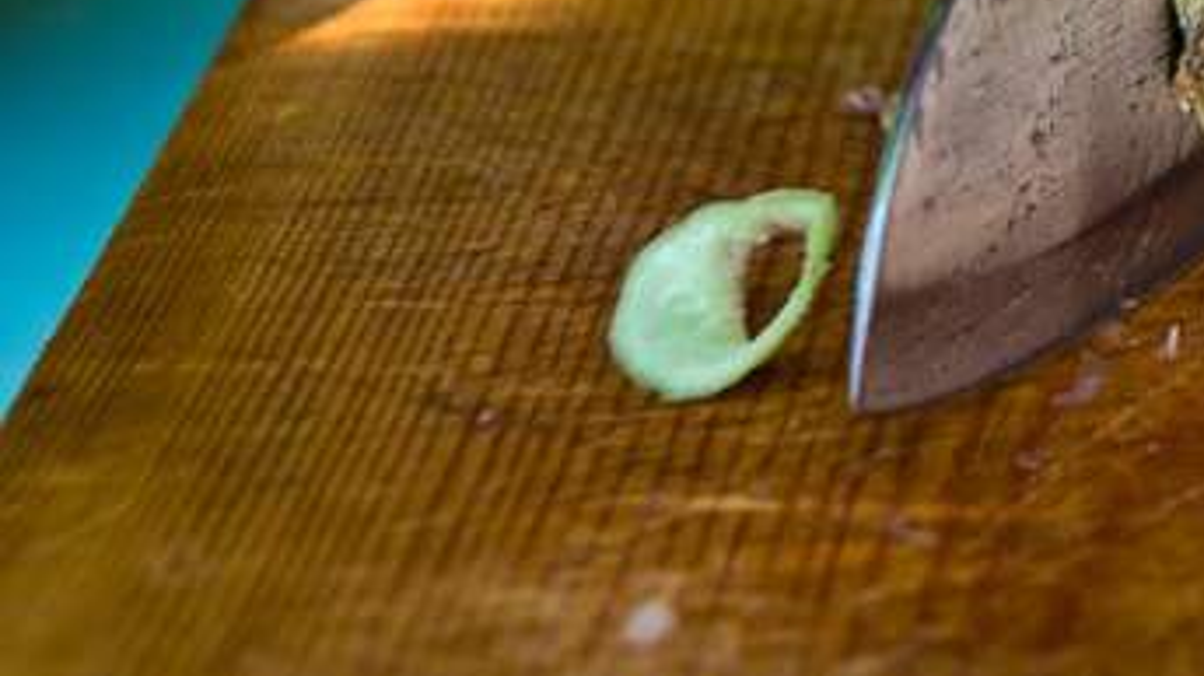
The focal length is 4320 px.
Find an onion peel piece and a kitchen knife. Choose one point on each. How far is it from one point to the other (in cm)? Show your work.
Onion peel piece: pixel (712, 292), depth ≈ 45.2 cm
Kitchen knife: pixel (1048, 124), depth ≈ 44.0 cm
Gap across the image ≈ 4.0 cm
Depth gap = 45.2 - 44.0 = 1.2 cm
Straight-line distance = √(gap across the image² + depth gap²) = √(4.0² + 1.2²) = 4.2 cm
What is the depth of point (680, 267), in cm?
45.4
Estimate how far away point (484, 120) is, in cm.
48.5
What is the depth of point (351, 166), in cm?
47.5
